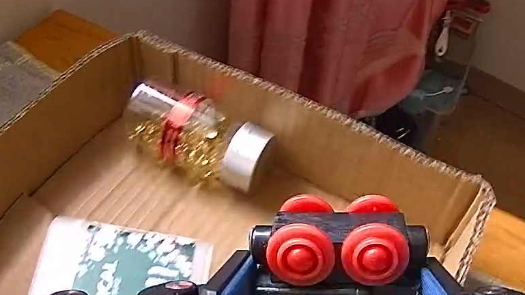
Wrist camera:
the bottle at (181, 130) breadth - 4.6 cm
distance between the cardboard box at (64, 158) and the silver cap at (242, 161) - 12.3 cm
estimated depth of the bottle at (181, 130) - 28.6 cm
